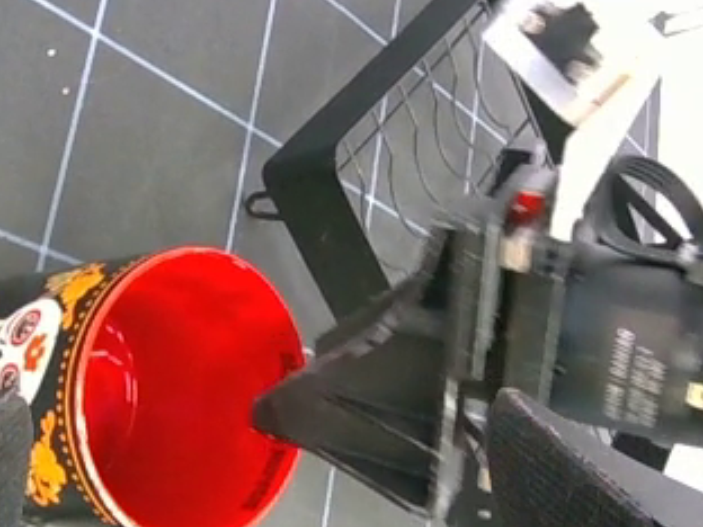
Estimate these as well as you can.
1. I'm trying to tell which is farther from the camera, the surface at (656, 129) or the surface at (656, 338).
the surface at (656, 129)
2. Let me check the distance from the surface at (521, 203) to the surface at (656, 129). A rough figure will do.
about 79 cm
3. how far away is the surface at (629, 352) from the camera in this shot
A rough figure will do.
about 25 cm
